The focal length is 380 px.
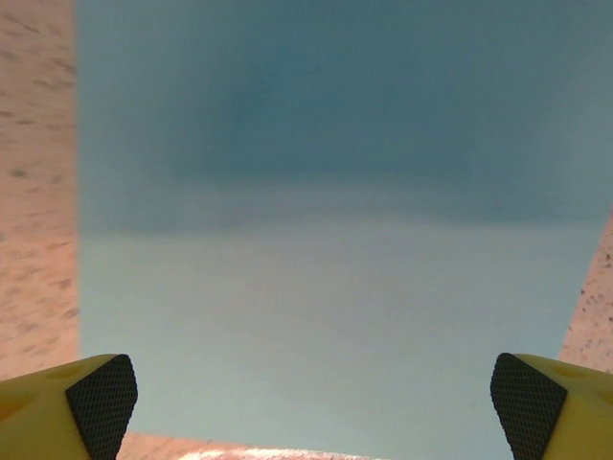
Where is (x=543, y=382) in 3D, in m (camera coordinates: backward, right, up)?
(-0.074, 0.047, -0.030)

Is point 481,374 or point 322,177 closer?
point 322,177

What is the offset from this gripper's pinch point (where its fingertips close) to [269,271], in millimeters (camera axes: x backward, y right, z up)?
(-46, -16, 21)

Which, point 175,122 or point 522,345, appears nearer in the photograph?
point 175,122

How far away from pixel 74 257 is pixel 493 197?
0.154 meters

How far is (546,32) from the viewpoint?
0.119 meters

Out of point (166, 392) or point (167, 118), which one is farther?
point (166, 392)

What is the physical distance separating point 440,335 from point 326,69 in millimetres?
107

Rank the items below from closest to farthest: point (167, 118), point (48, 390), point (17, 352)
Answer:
1. point (48, 390)
2. point (167, 118)
3. point (17, 352)

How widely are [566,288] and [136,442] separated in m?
0.186

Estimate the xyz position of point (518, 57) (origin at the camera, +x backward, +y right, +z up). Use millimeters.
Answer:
(-121, 69, 58)

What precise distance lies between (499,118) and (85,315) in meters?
0.167

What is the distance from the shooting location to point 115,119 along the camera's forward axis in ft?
0.408

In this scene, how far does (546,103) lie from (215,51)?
111 millimetres

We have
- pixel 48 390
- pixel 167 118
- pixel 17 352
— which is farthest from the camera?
pixel 17 352

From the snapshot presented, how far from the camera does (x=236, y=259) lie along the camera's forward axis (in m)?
0.138

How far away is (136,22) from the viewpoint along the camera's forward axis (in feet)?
0.383

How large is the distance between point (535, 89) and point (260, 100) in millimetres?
92

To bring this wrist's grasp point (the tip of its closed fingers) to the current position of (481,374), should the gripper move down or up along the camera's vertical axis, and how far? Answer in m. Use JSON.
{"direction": "down", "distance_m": 0.023}

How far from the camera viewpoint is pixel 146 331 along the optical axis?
14.5 cm

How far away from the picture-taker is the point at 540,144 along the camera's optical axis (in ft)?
0.421

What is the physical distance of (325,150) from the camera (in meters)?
0.128

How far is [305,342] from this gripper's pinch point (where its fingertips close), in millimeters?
55

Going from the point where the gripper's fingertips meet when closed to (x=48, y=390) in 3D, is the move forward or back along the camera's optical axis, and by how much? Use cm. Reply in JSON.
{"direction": "back", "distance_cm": 2.3}

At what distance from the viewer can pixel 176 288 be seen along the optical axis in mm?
141

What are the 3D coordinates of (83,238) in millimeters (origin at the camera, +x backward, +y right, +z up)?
(-135, -81, -2)

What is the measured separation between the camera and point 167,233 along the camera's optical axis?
0.135m
